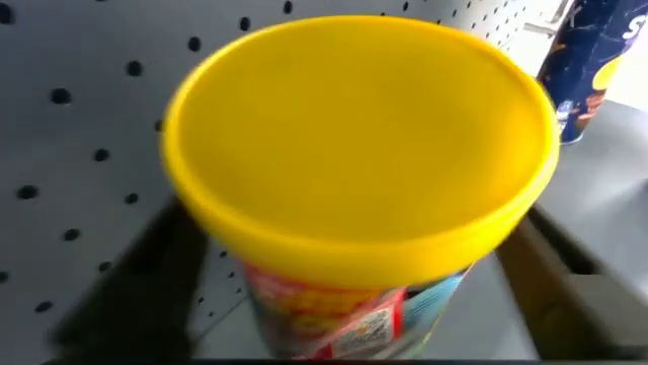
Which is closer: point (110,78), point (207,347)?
point (110,78)
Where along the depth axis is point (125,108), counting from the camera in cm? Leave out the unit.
14.0
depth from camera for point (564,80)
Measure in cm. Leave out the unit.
30.5
